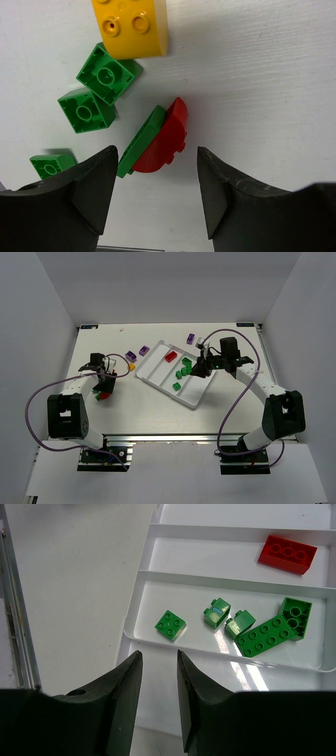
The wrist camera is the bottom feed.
| the red brick at x=287, y=554 major axis length | 6.4 centimetres |
| depth reading for the white tray at x=142, y=572 | 31.1 centimetres |
| line length the red brick at x=287, y=554 to the white tray at x=142, y=572 | 20.8 centimetres |
| the red brick at x=287, y=554 distance from lens | 28.2 centimetres |
